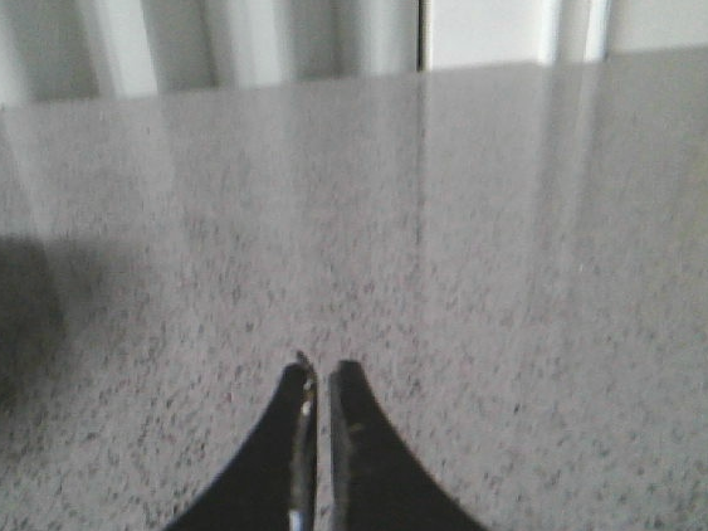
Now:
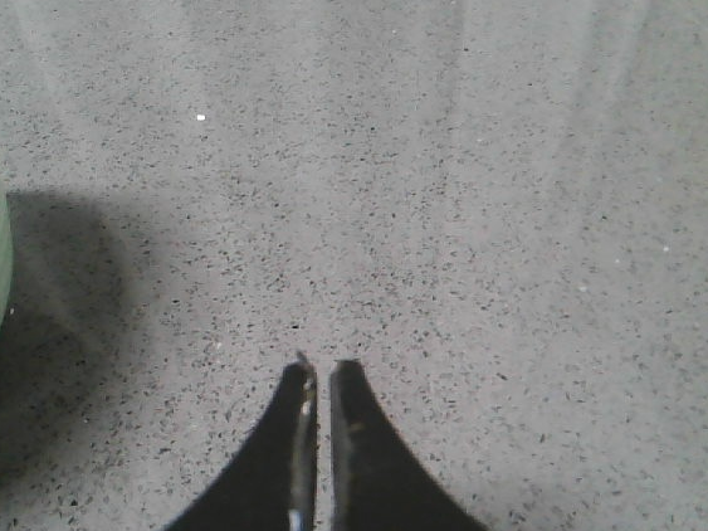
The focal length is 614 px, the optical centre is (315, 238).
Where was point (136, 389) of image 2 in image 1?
[67, 383]
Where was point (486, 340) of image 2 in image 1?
[451, 328]
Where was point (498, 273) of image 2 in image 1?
[462, 278]
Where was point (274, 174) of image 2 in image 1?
[237, 216]
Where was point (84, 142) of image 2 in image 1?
[50, 202]
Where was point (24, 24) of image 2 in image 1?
[10, 129]
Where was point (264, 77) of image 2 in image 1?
[233, 155]
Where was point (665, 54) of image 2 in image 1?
[607, 129]
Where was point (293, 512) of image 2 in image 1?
on the gripper
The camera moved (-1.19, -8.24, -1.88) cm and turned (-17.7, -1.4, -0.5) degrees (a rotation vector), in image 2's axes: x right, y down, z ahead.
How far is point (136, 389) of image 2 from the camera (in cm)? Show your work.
Same point in image 1: (67, 383)
Lens distortion: small
Corrected for the turn = (67, 383) rotated by (17.7, 1.4, 0.5) degrees = (89, 188)
Parallax in y = 188 - 389 = -201 px
Pixels from centre = 188 - 238 = -50 px
Depth = (focal length × move down - pixels from centre × move ahead) / parallax = (614 × (-8.24) - (-50) × (-1.88)) / (-201) = (-5059.36 - 94) / (-201) = -5153.36 / (-201) = 25.6 cm
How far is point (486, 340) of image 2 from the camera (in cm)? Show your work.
Same point in image 1: (451, 328)
Lens distortion: small
Corrected for the turn = (451, 328) rotated by (17.7, 1.4, 0.5) degrees = (467, 138)
Parallax in y = 138 - 340 = -202 px
Pixels from centre = 138 - 238 = -100 px
Depth = (focal length × move down - pixels from centre × move ahead) / parallax = (614 × (-8.24) - (-100) × (-1.88)) / (-202) = (-5059.36 - 188) / (-202) = -5247.36 / (-202) = 26.0 cm
